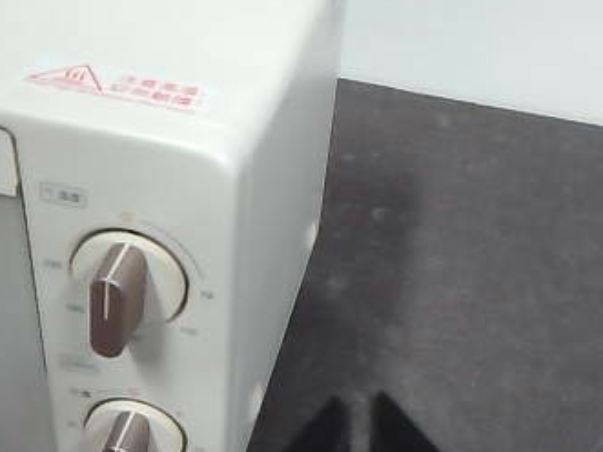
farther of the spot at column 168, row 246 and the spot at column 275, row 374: spot at column 275, row 374
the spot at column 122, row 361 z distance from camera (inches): 11.0
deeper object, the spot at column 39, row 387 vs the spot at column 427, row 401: spot at column 427, row 401
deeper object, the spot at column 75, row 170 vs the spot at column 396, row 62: spot at column 396, row 62
